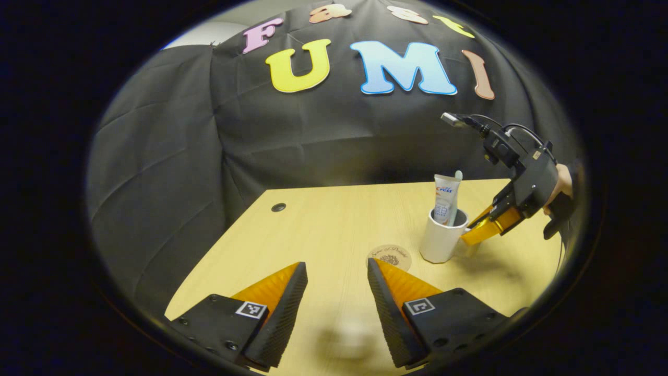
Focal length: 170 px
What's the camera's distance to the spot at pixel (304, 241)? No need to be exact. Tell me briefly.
41 centimeters.
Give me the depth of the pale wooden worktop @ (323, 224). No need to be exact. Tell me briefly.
47 centimeters, roughly.
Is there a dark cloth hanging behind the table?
Yes, a dark cloth hangs behind the table.
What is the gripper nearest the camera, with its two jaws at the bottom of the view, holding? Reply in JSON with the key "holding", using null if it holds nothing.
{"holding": null}
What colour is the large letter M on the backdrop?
The large letter M is blue.
